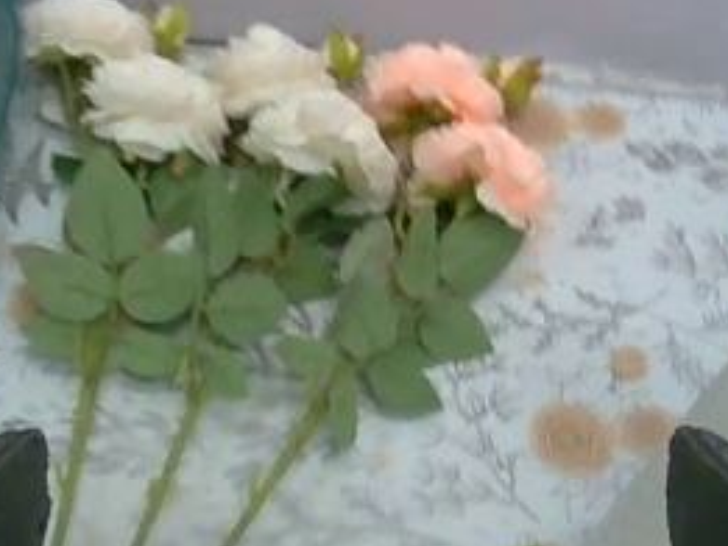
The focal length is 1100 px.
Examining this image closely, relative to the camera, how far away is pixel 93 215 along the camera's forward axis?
1.686ft

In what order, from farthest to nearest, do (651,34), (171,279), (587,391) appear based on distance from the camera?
(651,34) > (587,391) > (171,279)

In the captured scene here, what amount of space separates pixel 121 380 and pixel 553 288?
22.7 cm

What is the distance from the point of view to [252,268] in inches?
20.85

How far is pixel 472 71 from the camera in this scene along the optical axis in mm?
578

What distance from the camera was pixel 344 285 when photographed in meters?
0.534

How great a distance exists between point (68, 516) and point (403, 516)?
0.149 m

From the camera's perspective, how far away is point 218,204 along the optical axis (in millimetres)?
521

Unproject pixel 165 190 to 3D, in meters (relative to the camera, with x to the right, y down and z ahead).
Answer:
(-0.097, -0.040, 0.538)

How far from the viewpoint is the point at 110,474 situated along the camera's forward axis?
49.4 cm

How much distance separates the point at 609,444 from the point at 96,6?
1.124 ft

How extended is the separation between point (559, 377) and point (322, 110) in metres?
0.178

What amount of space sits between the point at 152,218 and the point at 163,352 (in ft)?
0.216

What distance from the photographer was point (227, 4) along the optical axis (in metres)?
0.642

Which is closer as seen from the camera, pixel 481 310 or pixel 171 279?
pixel 171 279

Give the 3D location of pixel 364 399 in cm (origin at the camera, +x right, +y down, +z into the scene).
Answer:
(0.0, 6.2, 52.9)

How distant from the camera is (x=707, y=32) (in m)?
0.651

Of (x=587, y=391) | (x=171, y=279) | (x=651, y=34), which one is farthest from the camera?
(x=651, y=34)

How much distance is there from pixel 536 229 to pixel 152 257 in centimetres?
21.2

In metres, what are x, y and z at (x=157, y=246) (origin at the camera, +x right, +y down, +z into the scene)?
(-0.098, -0.012, 0.520)

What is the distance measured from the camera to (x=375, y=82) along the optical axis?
1.907 ft

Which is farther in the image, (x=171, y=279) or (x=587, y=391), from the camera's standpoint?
(x=587, y=391)
